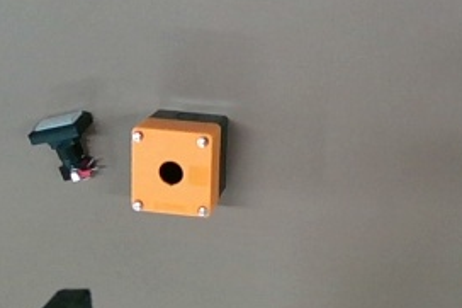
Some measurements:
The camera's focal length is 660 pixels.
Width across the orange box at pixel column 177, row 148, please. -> 8.1 cm
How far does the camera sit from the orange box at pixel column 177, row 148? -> 56.9 cm
